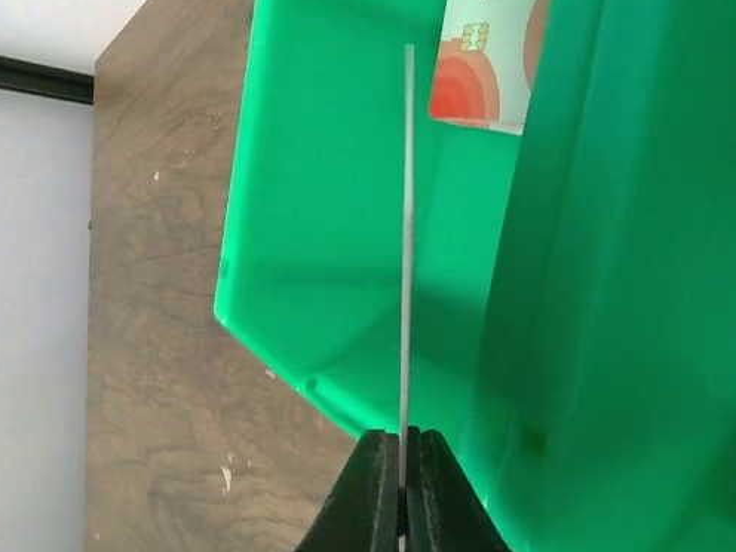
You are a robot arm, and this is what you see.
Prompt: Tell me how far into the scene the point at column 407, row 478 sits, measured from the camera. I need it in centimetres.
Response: 7.9 cm

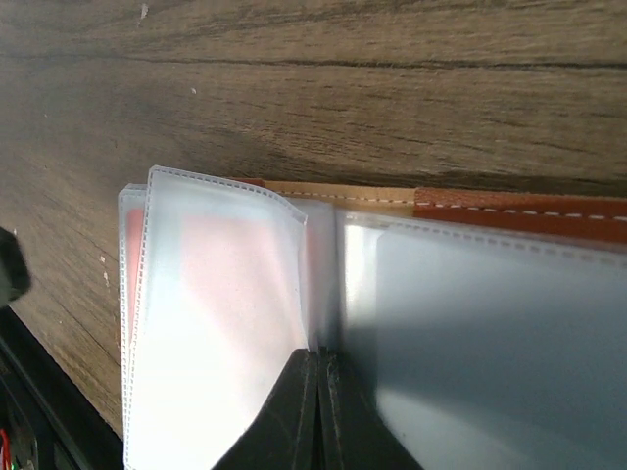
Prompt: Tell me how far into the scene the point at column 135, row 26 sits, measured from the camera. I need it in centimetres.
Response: 14.2 cm

